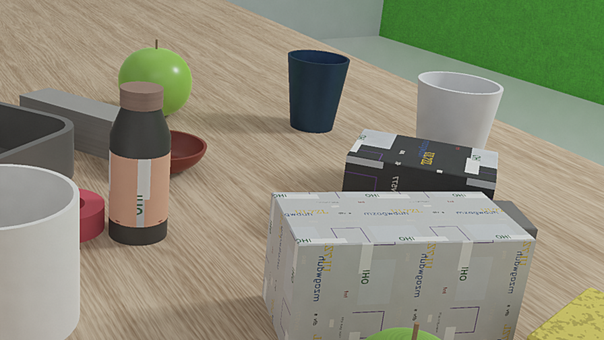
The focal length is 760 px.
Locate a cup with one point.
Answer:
(315, 88)

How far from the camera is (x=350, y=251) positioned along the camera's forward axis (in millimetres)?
421

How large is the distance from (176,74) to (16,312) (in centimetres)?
43.4

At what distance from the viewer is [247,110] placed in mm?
887

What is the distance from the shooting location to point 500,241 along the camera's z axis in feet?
1.46

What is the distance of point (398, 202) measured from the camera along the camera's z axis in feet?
1.58

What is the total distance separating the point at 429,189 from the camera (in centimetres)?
58.4

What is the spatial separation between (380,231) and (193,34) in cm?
89.2

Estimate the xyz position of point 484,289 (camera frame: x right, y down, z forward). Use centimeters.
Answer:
(10.9, 7.2, 45.4)

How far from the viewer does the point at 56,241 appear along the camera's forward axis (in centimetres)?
40.7

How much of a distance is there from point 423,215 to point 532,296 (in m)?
0.13

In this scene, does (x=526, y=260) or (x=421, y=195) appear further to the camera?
(x=421, y=195)

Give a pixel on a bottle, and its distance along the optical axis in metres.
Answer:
(139, 166), 0.527 metres

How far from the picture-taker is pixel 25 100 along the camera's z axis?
0.73 metres

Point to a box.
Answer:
(394, 265)

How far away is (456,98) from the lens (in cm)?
66.4

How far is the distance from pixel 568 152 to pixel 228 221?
449 millimetres

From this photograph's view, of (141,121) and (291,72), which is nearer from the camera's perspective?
(141,121)

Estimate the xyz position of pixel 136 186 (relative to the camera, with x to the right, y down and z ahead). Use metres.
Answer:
(-0.116, 0.012, 0.532)

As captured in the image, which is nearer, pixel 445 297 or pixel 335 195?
pixel 445 297
